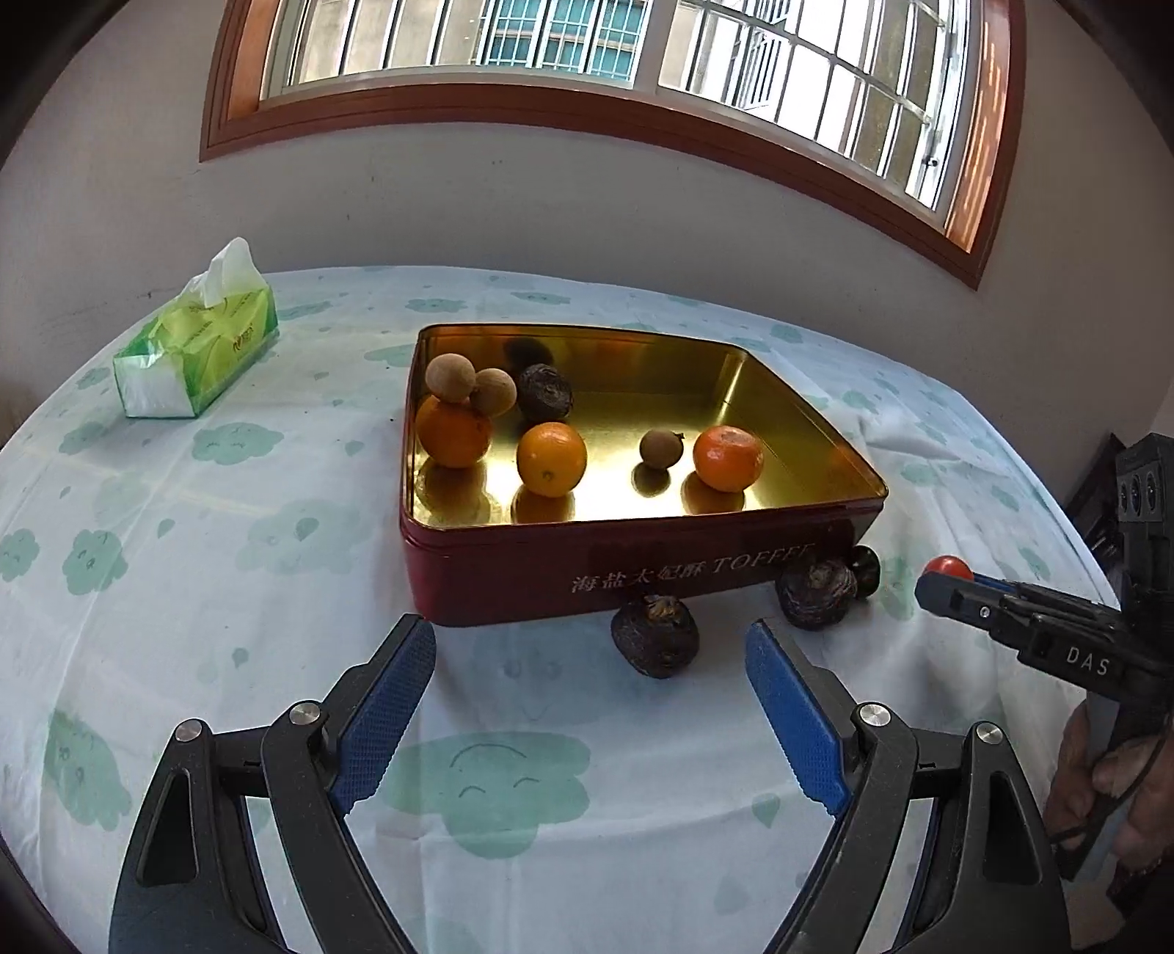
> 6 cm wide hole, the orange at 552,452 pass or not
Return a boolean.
true
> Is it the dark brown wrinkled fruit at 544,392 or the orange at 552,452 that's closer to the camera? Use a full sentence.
From the camera's viewpoint, the closer of the dark brown wrinkled fruit at 544,392 and the orange at 552,452 is the orange.
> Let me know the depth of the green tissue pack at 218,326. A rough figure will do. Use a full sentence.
From where the picture was taken, the green tissue pack at 218,326 is about 9 in away.
